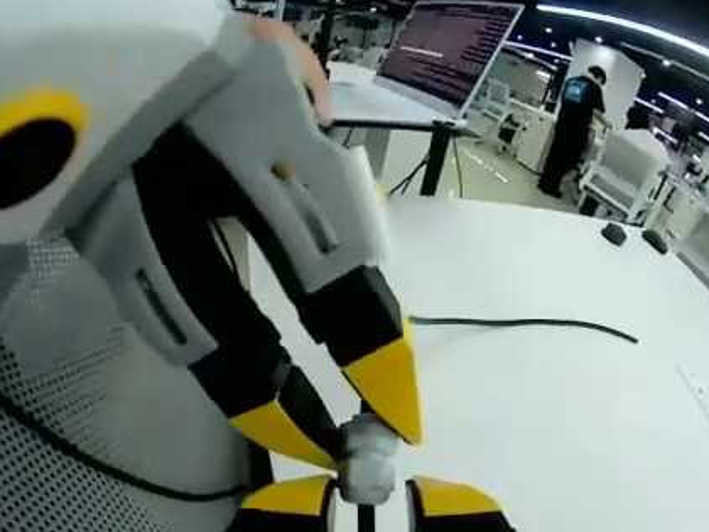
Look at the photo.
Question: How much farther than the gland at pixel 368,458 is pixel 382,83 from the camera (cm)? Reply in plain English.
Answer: Approximately 64.4 centimeters.

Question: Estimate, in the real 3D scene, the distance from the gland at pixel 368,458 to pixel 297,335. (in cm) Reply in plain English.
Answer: My estimate is 23.0 centimeters.

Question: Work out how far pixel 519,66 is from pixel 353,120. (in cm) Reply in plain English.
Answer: That's roughly 586.6 centimeters.

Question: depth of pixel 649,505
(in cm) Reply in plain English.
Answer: That's 19.5 centimeters.

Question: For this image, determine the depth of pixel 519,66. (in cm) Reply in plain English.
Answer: Approximately 470.0 centimeters.

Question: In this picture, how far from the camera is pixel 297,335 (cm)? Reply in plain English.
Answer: It's 32.4 centimeters away.

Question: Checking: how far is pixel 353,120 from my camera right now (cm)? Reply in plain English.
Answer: The camera is 46.2 centimeters from pixel 353,120.

